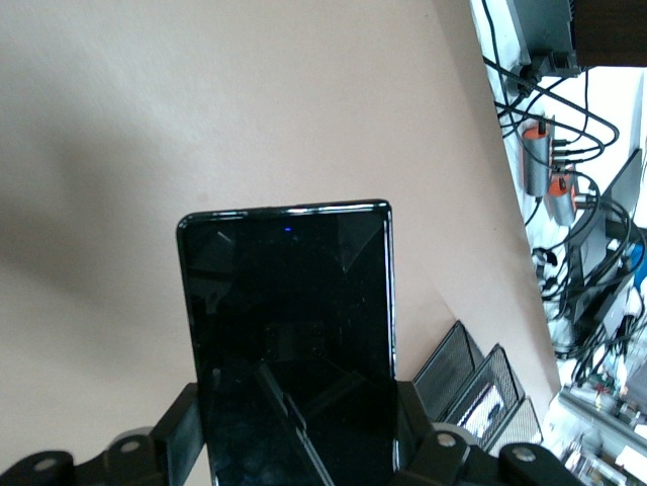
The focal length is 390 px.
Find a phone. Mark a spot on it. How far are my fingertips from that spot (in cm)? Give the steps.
Where the fingertips would meet: at (302, 395), depth ≈ 16.4 cm
Phone: at (288, 286), depth ≈ 13.4 cm
Ahead = object depth - fingertip depth = 13.4 - 16.4 = -3.0 cm
Right of the fingertips ≈ -0.3 cm
Down from the fingertips ≈ -4.9 cm
Straight-line distance = √(ahead² + right² + down²) = √((-3.0)² + (-0.3)² + (-4.9)²) = 5.8 cm
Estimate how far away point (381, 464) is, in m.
0.149
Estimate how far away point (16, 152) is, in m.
0.211
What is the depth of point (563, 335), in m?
0.924
